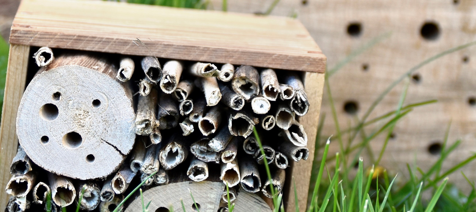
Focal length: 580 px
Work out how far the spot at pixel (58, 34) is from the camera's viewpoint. approx. 38.1 centimeters
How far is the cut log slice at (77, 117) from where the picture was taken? approx. 37.9 centimeters
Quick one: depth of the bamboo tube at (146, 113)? approx. 37.1 centimeters
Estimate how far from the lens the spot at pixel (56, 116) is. approx. 38.7 centimeters
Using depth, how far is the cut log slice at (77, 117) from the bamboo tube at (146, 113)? approx. 4.8 centimeters
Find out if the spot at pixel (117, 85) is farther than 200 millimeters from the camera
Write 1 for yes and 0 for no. 1
